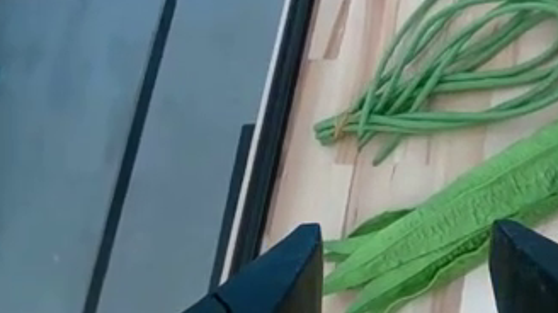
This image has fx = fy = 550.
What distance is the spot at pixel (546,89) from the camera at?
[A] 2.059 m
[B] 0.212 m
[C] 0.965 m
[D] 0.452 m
[D] 0.452 m
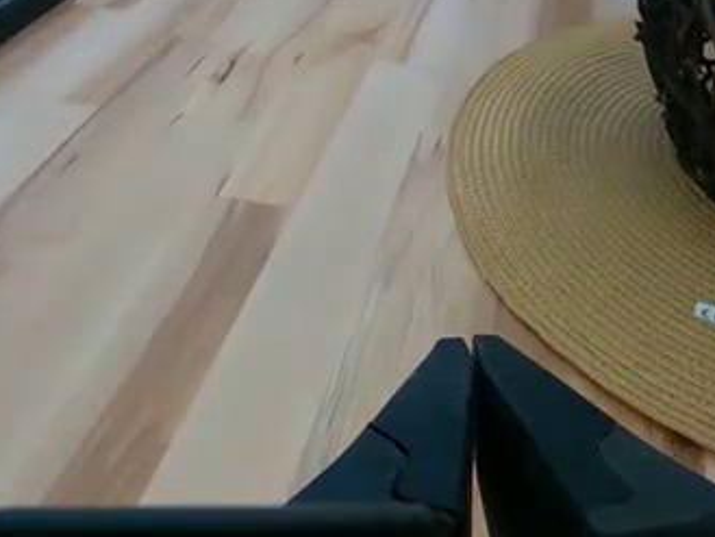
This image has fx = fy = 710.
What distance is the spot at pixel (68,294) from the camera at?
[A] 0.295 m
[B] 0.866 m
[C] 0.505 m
[A] 0.295 m
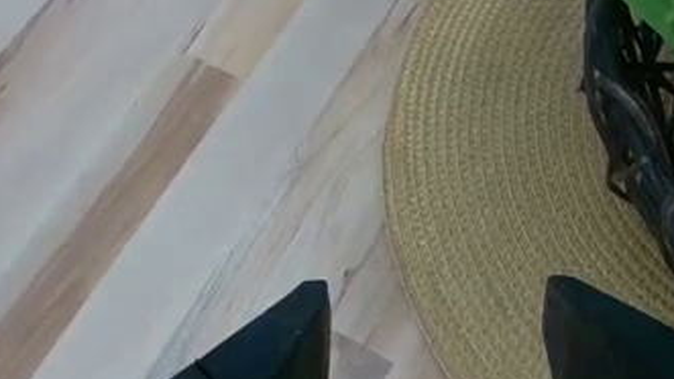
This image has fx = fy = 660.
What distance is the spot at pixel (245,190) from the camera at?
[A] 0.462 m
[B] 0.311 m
[B] 0.311 m
